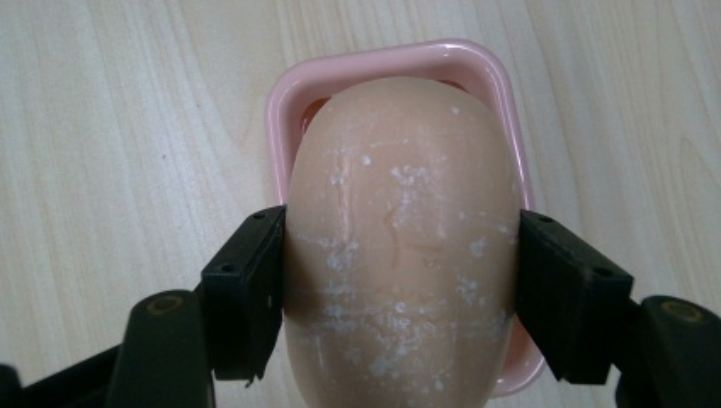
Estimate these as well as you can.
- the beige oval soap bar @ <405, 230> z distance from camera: 0.070 m
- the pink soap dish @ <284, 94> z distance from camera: 0.124 m
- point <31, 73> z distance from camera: 0.155 m
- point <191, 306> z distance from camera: 0.062 m
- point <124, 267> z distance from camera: 0.154 m
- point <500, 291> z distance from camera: 0.080 m
